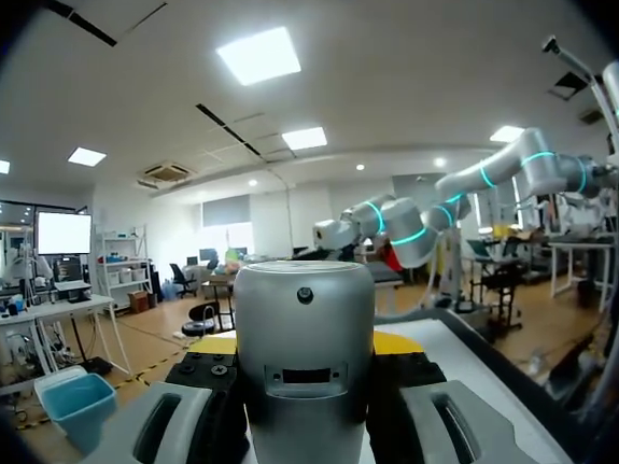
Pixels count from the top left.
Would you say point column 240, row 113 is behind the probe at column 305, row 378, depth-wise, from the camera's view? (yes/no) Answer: Yes.
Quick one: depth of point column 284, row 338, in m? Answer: 0.07 meters.
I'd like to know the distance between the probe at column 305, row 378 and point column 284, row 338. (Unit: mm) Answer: 17 millimeters.
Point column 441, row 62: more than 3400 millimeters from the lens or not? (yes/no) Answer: No.
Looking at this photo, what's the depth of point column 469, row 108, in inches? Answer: 86 inches.
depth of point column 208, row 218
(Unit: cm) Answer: 540 centimeters.
